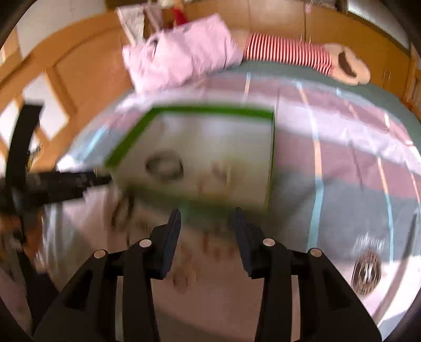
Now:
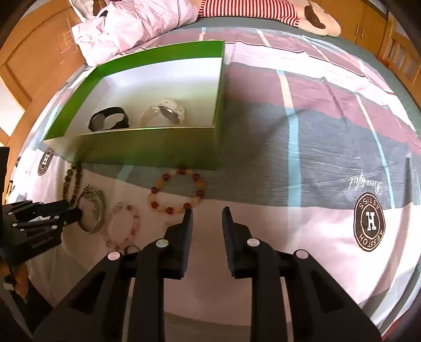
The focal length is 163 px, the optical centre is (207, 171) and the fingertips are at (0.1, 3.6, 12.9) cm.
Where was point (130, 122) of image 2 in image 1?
[183, 172]
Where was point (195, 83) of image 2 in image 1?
[243, 143]
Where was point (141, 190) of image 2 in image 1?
[195, 234]
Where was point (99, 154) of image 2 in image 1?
[155, 196]
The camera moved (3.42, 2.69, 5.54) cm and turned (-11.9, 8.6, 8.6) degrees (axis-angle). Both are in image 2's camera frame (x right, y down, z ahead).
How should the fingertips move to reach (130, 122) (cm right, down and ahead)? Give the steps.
Match in image 1: (183, 172)
Lens distortion: too large to triangulate
Estimated depth ~ 23.3 cm
Right of the camera ~ -12.6 cm
Down from the camera ~ -7.8 cm
Offset = (right, down, depth) - fingertips = (-12.6, -7.8, 23.3) - (0.1, 3.6, 12.9) = (-12.7, -11.4, 10.4) cm
Would closing now pinch that exact spot? no
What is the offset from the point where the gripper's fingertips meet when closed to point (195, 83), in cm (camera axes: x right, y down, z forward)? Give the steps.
Match in image 1: (243, 143)
Lens distortion: too large to triangulate
Estimated depth ~ 26.0 cm
Right of the camera ~ -2.3 cm
Down from the camera ~ -15.9 cm
Offset = (right, down, depth) - fingertips = (-2.3, -15.9, 26.0) - (0.1, 3.6, 12.9) = (-2.4, -19.5, 13.1) cm
Would closing now pinch that exact spot? no
